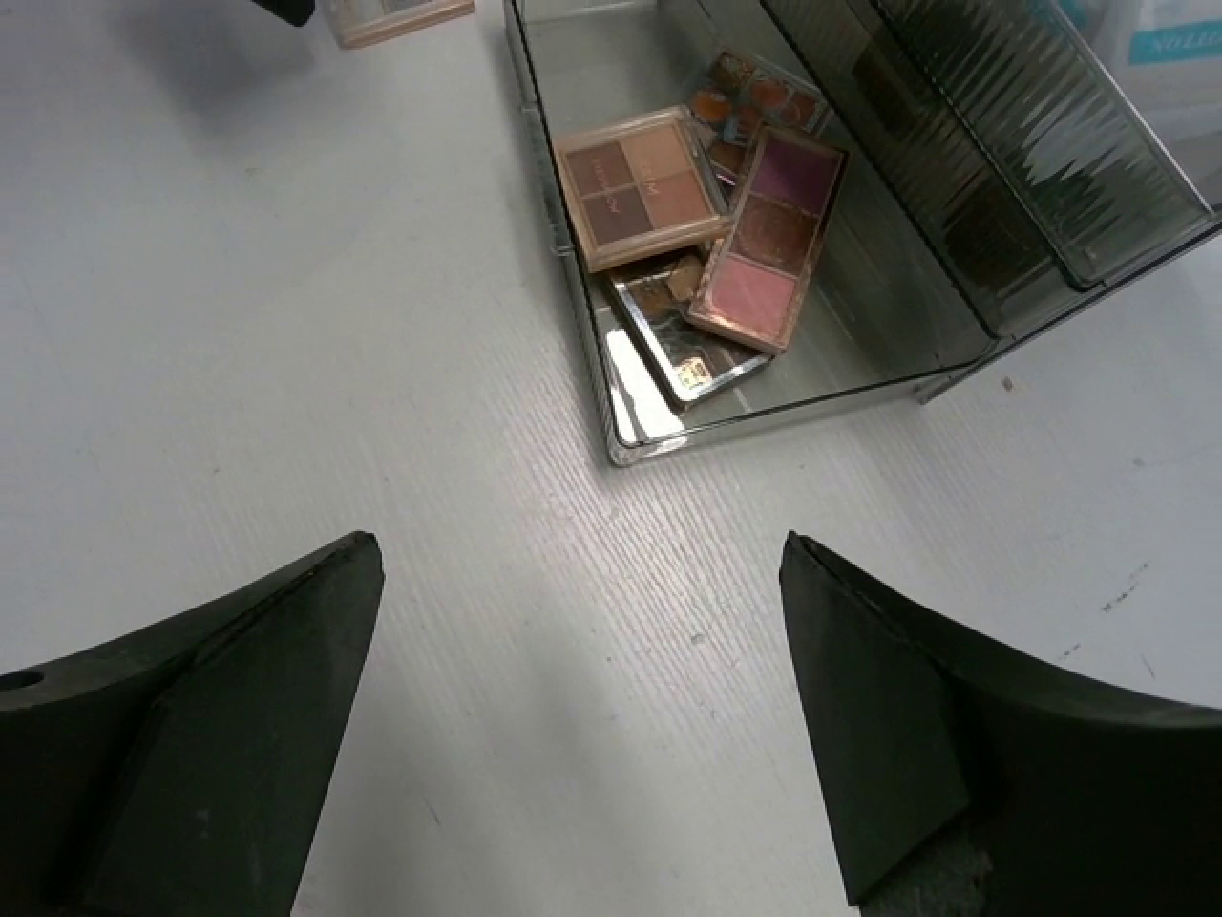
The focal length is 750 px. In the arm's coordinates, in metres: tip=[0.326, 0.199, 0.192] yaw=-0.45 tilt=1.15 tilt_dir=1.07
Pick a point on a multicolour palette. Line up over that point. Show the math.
Multicolour palette: pixel (757, 276)
Going straight down, the gripper lands at: (551, 612)
Error right in the image ≈ 0.086 m
Error up in the image ≈ 0.147 m
Image right, in the arm's axes = (cos(yaw), sin(yaw)) = (cos(-0.45), sin(-0.45)) = (0.900, -0.435)
Image up, in the arm's axes = (-sin(yaw), cos(yaw)) = (0.435, 0.900)
Move = error right × image right + error up × image up = 0.086 × (0.900, -0.435) + 0.147 × (0.435, 0.900) = (0.141, 0.095) m
Goal = tip + move = (0.326, 0.199) + (0.141, 0.095) = (0.467, 0.294) m
Distance to move = √(0.141² + 0.095²) = 0.170 m
Already lined up (within 0.02 m)? 0.170 ≥ 0.02, so no
